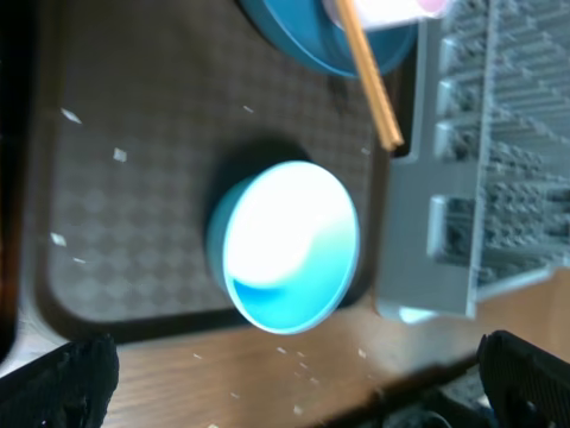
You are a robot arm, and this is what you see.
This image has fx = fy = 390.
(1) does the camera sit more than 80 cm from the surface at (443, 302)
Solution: Nope
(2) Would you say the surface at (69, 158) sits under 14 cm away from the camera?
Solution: Nope
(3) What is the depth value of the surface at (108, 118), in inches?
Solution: About 9.1 in.
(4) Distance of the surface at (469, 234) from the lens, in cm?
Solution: Approximately 34.3 cm.
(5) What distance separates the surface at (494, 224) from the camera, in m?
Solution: 0.545 m.
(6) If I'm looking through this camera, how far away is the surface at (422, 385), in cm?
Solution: 49.7 cm from the camera.
